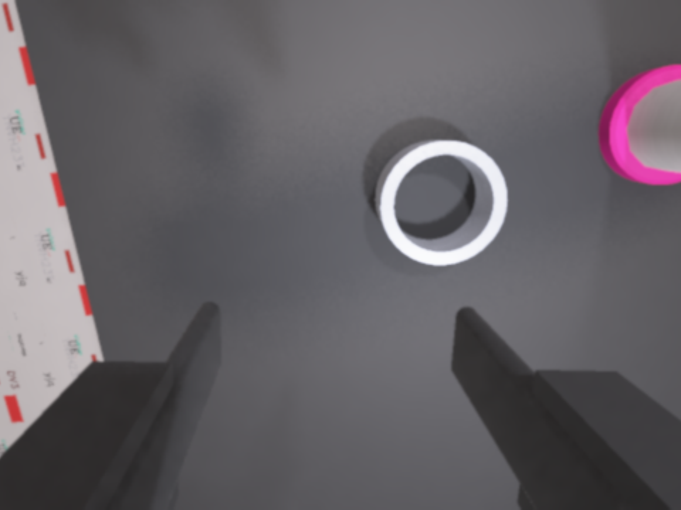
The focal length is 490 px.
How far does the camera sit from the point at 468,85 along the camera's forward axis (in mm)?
407

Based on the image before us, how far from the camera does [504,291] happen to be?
0.450m

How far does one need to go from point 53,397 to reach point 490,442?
1.379 metres

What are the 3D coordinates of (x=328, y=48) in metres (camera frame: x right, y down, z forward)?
(-0.010, -0.167, 0.397)

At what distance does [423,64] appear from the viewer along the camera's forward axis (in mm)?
402

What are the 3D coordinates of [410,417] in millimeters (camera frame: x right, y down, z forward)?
(67, 156, 479)

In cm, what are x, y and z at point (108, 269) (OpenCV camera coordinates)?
(-21.4, 1.4, 43.7)

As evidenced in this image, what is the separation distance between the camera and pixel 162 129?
40.9cm

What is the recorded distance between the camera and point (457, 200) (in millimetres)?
429

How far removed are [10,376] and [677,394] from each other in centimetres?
159.2

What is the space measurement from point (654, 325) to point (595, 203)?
0.128m

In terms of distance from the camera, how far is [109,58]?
0.394 m

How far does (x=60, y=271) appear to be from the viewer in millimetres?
1310

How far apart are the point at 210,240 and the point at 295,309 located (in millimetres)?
100

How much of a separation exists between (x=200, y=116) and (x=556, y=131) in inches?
11.63

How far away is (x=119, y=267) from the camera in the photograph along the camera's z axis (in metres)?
0.437

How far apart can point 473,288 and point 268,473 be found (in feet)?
0.899

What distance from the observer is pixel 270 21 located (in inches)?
15.39
